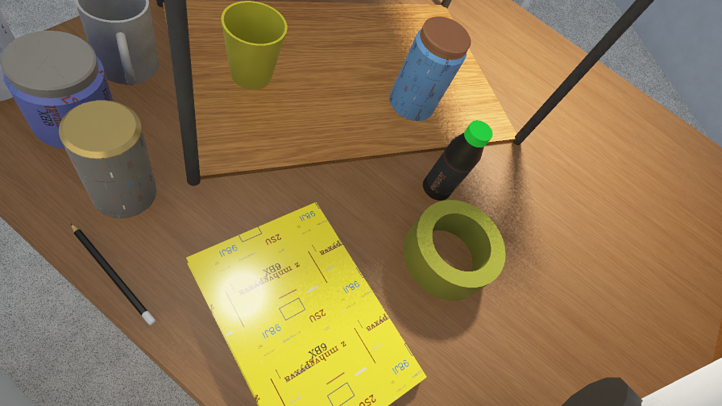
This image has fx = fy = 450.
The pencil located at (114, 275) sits 452 mm from the camera.
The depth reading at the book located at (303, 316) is 471 mm.
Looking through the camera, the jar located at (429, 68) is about 574 mm away.
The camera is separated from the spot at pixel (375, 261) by 543 mm.
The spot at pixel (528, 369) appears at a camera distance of 526 mm.
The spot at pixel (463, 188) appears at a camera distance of 637 mm.
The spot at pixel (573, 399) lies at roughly 360 mm from the camera.
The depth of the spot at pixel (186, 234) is 499 mm.
